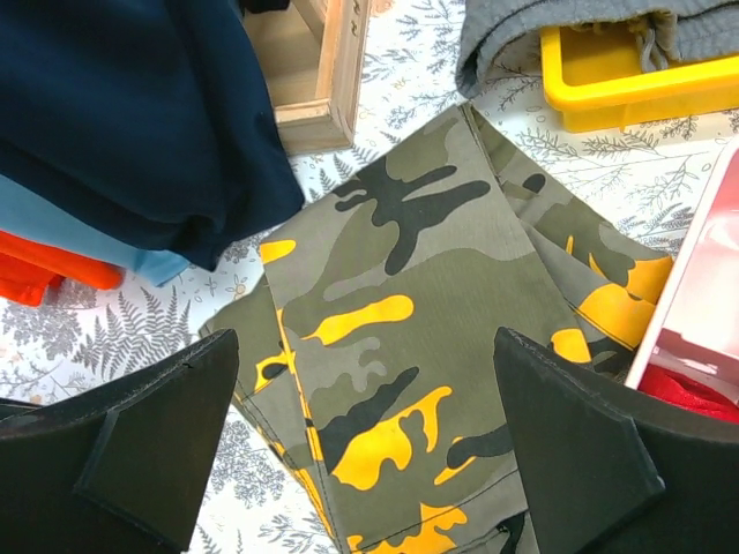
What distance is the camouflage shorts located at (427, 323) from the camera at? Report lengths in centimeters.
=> 30.4 cm
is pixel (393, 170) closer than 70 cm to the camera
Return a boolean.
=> true
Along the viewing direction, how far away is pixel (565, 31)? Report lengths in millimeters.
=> 359 mm
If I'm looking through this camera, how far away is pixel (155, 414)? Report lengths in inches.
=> 3.6 in
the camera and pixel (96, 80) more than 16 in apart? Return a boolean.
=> false
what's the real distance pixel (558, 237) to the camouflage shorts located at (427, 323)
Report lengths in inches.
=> 4.1 in
